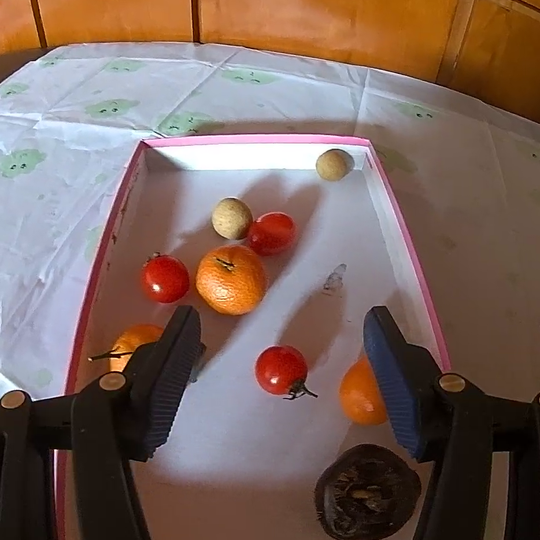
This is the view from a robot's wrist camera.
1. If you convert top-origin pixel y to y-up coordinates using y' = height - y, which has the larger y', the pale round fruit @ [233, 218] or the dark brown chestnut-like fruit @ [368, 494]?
the pale round fruit
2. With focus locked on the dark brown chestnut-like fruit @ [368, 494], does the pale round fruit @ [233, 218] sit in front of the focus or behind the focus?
behind the focus
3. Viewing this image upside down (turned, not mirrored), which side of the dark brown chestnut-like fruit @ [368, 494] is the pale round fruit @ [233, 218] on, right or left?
right
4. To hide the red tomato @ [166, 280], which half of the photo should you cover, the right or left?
left
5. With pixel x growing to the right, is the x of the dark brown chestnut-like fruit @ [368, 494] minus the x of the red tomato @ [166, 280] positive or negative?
positive
